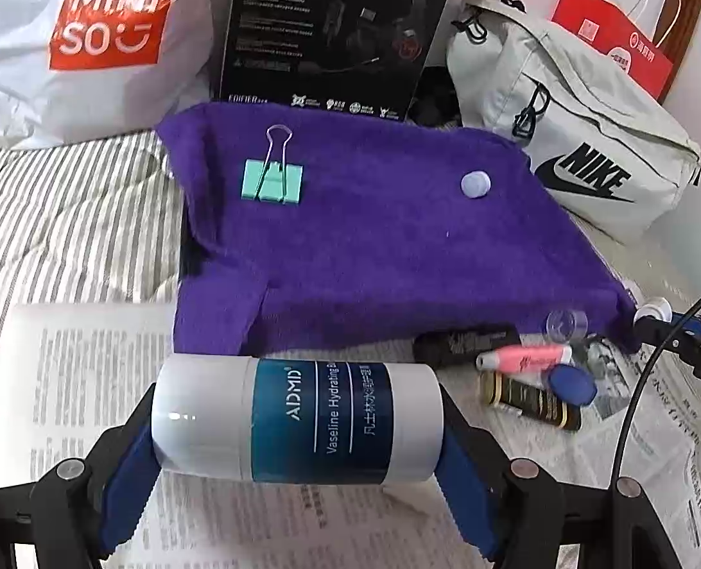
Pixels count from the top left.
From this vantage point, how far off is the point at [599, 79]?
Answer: 363 millimeters
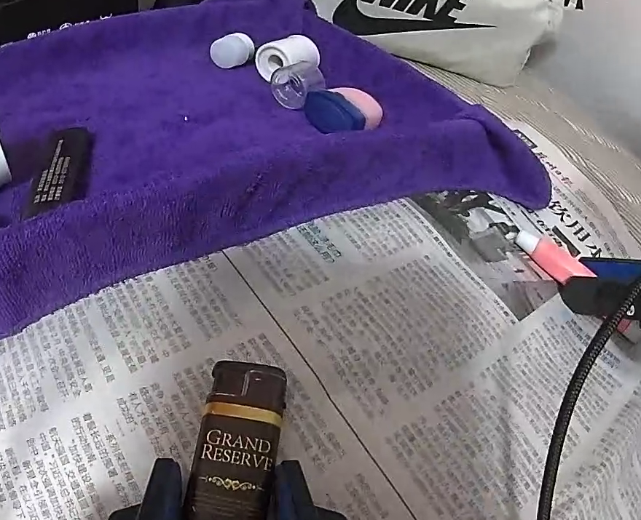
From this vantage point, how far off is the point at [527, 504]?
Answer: 126 millimeters
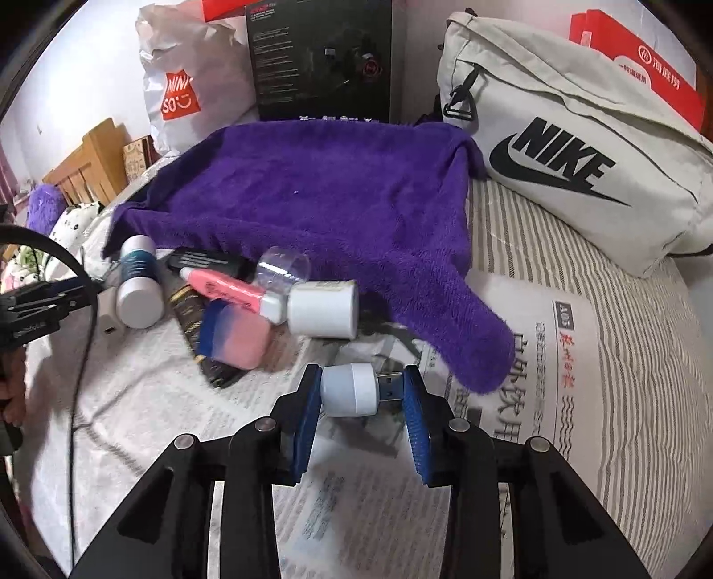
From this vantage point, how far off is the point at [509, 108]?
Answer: 174 millimeters
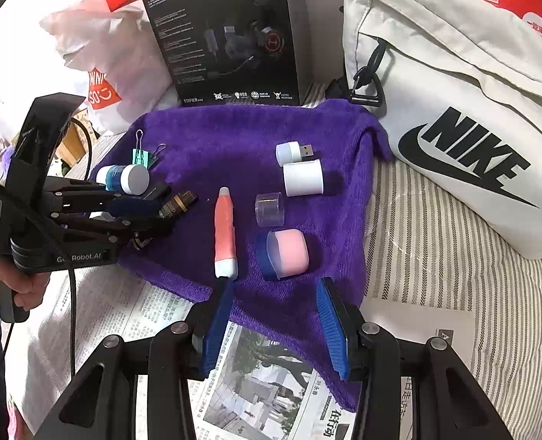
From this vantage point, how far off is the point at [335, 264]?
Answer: 145 millimeters
